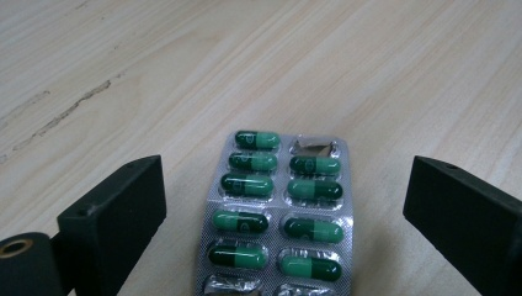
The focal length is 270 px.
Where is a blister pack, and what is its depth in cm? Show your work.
Position in the image: (277, 237)
Endpoints: (206, 212), (352, 215)
Size in the image = sqrt((352 - 206)**2 + (215 - 212)**2) = 146 px
Actual size ~ 6.0 cm
Depth = focal length * actual size / size in the image = 270 * 6.0 / 146 = 11.1 cm
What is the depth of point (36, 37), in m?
0.18
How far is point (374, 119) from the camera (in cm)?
13.5
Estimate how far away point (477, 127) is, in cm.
12.8
